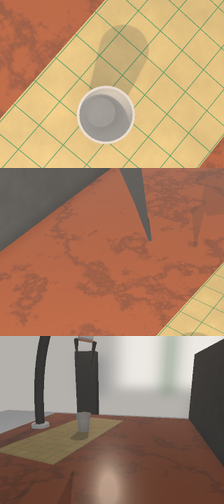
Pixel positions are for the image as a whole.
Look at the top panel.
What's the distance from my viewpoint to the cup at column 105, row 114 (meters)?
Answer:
0.455
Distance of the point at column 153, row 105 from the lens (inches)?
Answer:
18.4
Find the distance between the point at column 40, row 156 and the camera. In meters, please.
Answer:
0.445
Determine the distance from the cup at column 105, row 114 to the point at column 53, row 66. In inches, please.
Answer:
4.2
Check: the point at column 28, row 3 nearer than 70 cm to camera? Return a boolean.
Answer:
True
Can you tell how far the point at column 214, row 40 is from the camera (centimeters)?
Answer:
48.6
